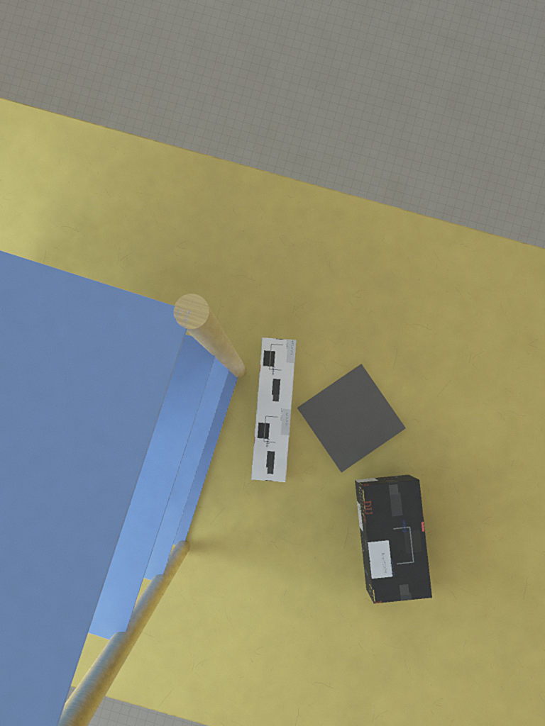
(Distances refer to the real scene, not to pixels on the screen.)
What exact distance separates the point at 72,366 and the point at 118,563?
10.67 inches

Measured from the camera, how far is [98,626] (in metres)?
0.66

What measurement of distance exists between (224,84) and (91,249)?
0.89 meters

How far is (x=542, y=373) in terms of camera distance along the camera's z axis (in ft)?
3.75

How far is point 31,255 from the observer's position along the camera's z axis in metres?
1.15

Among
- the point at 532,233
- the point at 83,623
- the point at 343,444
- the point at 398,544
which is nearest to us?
the point at 83,623

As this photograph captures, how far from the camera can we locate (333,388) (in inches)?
44.81

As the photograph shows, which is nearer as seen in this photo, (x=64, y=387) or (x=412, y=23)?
(x=64, y=387)

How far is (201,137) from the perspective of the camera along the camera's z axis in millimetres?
1890

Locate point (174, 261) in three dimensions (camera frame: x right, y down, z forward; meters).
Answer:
(-0.131, -0.135, 1.151)

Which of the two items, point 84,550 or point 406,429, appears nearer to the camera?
point 84,550

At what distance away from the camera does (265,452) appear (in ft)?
3.61

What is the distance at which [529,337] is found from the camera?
1.15 metres

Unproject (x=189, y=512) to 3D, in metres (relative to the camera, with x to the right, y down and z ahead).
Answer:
(-0.109, 0.195, 1.126)

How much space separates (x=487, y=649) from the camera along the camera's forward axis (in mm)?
1124

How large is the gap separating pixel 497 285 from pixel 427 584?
1.324ft

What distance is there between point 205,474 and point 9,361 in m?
0.70
